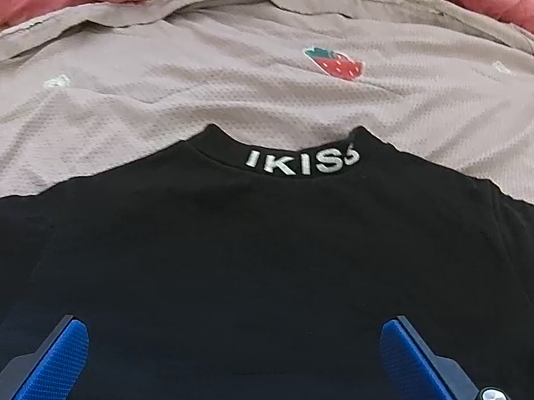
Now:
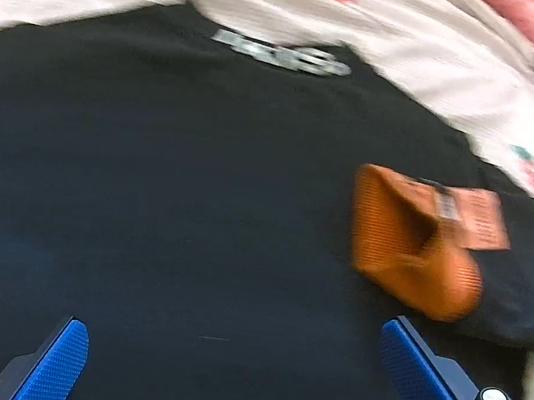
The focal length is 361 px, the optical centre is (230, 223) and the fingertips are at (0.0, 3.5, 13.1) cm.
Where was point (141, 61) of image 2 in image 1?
[186, 200]
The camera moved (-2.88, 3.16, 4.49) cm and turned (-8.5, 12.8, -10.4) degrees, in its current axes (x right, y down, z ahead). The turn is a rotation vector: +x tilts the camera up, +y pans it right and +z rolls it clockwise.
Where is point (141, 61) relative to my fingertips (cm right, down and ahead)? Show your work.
Match in image 1: (186, 200)
Lens distortion: too large to triangulate
Depth ~ 19.2 cm
Right of the camera ~ -5.2 cm
Down from the camera ~ -9.5 cm
From the fingertips = (right, down, depth) - fingertips = (-5.2, -9.5, 19.2) - (0.0, 3.5, 13.1) = (-5.2, -13.0, 6.1) cm
Between the fingers? no
